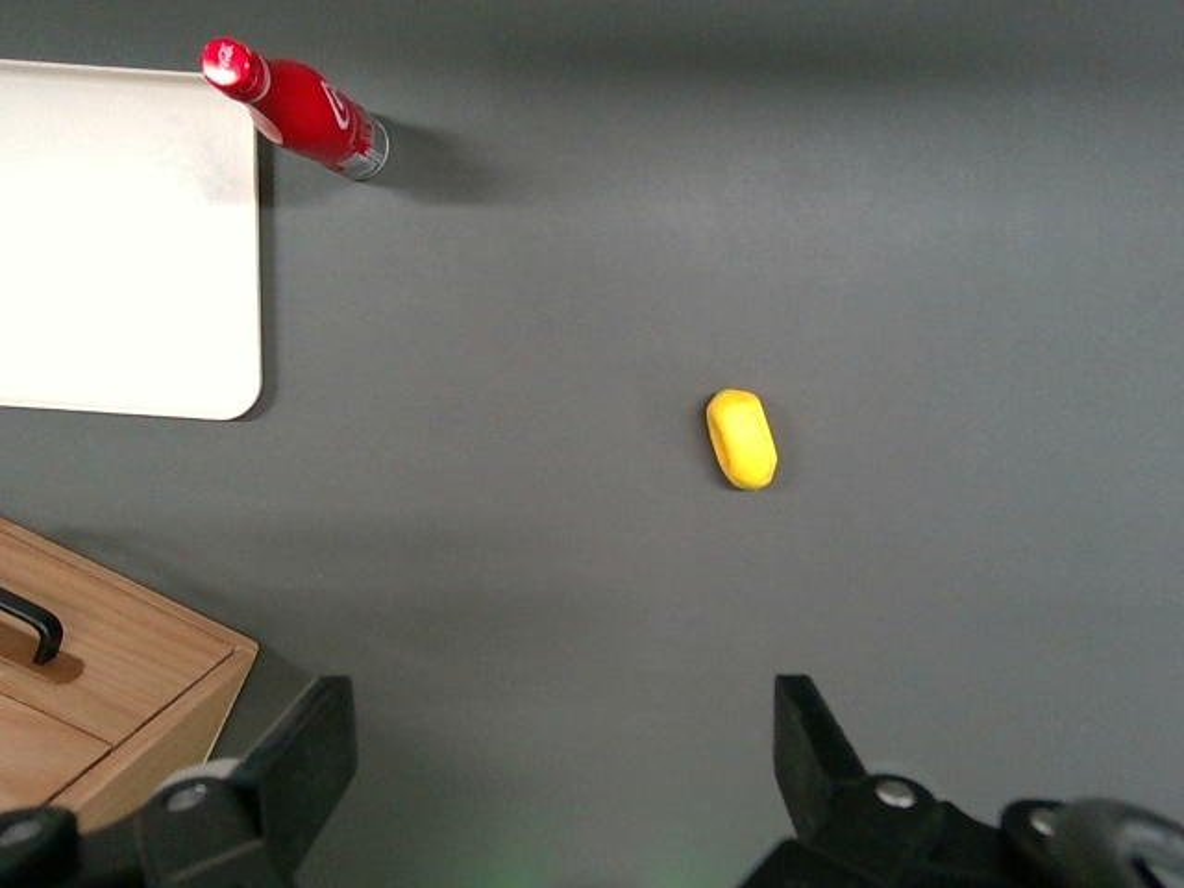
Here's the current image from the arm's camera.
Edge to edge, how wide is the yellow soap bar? 0.044 metres.
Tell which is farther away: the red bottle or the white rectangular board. The white rectangular board.
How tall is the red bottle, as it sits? 0.183 metres.
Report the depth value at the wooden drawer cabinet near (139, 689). 0.513 metres.
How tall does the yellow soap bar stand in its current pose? 0.047 metres.
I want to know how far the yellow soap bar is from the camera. 0.545 metres.
